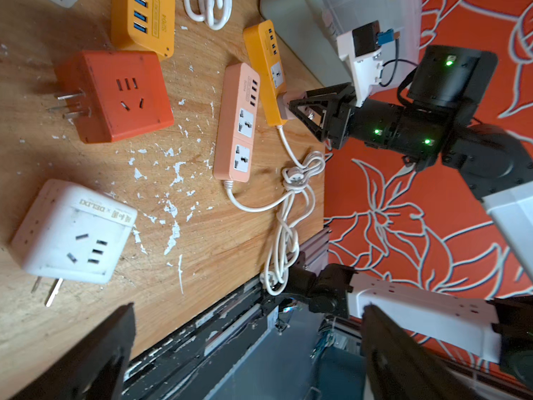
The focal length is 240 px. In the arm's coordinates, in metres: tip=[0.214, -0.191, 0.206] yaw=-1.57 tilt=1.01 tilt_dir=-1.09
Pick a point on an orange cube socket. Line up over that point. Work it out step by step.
Orange cube socket: at (112, 84)
Where the gripper would land: (94, 248)
Offset right in the image ~ 0.014 m
Offset up in the image ~ 0.111 m
Image right, in the arm's axes = (cos(yaw), sin(yaw)) = (cos(-1.57), sin(-1.57)) = (0.001, -1.000)
Image up, in the arm's axes = (-sin(yaw), cos(yaw)) = (1.000, 0.001)
Move = offset right * image right + offset up * image up = 0.014 * (0.001, -1.000) + 0.111 * (1.000, 0.001) = (0.111, -0.014) m
Goal = tip + move = (0.214, -0.191) + (0.111, -0.014) = (0.325, -0.205) m
Distance to move = sqrt(0.111**2 + (-0.014)**2) = 0.112 m
Already lined up (within 0.02 m)? 0.112 >= 0.02, so no
